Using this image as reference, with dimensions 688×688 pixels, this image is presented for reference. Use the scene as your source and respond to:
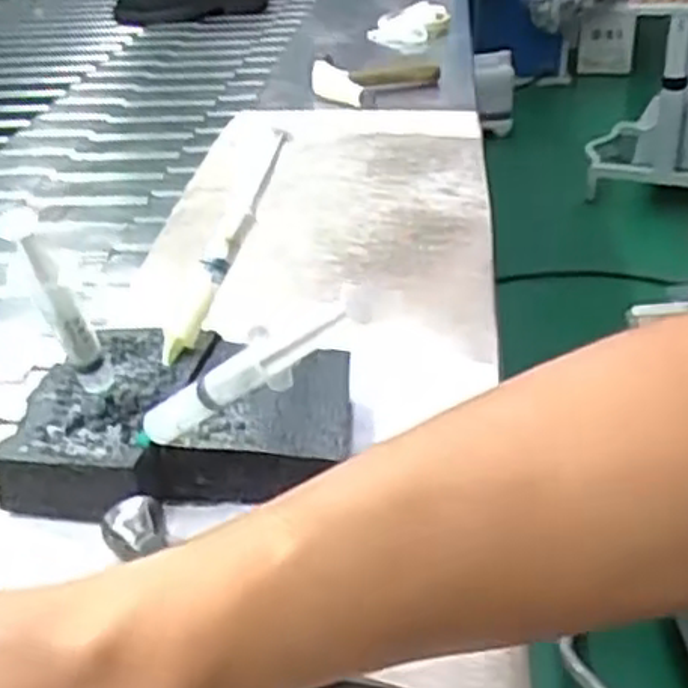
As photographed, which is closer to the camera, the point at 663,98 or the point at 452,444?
the point at 452,444

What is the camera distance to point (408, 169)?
2.673 ft

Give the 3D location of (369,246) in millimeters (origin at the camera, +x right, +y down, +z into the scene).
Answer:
(18, -70, 679)

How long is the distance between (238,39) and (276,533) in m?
1.337

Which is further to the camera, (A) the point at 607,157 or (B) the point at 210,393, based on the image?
(A) the point at 607,157

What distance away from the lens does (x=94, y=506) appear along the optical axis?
0.438m

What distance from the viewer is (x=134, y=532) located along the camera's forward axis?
0.405m

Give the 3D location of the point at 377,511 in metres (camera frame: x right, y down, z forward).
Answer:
(0.009, 0.046, 0.258)

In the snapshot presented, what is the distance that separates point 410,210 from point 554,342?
1.590 metres

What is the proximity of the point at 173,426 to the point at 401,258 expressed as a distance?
285 millimetres

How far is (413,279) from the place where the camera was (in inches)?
25.18

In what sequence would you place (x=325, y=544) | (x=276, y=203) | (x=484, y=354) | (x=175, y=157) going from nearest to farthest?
(x=325, y=544) < (x=484, y=354) < (x=276, y=203) < (x=175, y=157)

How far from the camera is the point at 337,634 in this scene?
0.845 ft

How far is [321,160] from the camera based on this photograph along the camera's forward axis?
84.9cm

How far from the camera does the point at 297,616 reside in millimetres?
252

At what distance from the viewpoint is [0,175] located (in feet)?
3.367

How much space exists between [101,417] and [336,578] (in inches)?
9.66

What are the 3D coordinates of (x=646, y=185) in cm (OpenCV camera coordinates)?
(78.4, -40.9, 244.3)

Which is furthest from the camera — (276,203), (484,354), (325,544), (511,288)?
(511,288)

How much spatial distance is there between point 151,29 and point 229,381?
1.351 meters

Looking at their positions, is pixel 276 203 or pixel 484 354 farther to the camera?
pixel 276 203

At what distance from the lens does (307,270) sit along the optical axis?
0.645m

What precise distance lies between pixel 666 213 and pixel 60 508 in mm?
2197
